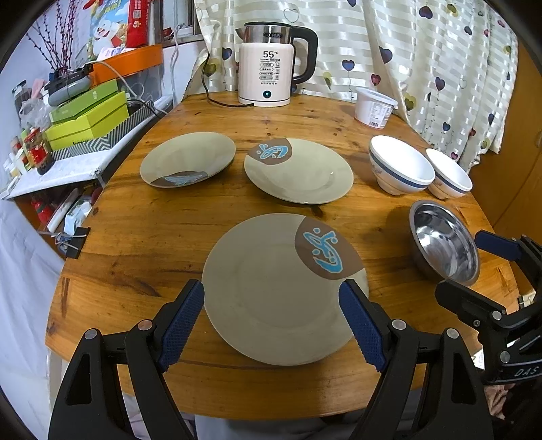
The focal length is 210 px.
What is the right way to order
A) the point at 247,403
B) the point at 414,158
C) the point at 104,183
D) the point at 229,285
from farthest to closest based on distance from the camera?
the point at 104,183, the point at 414,158, the point at 229,285, the point at 247,403

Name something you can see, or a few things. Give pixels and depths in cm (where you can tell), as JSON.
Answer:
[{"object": "small bowl", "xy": [449, 176]}, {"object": "electric kettle", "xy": [271, 64], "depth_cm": 38.5}, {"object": "heart-patterned curtain", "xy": [423, 51]}, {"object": "steel bowl", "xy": [444, 242], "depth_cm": 21.6}, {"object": "white lidded tub", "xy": [373, 108], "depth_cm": 40.7}, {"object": "big bowl", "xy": [400, 166]}]

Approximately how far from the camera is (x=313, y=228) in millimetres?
215

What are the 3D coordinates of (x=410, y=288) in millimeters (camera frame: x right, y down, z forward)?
(156, 68, 184)

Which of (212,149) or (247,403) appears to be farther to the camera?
(212,149)

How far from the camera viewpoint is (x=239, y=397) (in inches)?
4.77

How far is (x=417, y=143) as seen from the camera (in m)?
0.45

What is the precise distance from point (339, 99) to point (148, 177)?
0.68m

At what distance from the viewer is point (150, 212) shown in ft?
0.76

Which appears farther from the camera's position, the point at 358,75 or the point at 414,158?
the point at 358,75

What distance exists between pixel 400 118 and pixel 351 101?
0.20m

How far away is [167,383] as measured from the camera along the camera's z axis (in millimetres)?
120

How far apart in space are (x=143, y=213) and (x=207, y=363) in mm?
194

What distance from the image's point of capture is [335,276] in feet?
0.61

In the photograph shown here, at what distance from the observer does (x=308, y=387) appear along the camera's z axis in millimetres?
128

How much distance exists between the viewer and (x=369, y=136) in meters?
0.41

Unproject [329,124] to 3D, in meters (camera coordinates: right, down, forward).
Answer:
(0.137, -0.235, 0.424)

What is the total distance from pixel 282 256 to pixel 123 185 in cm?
26.5
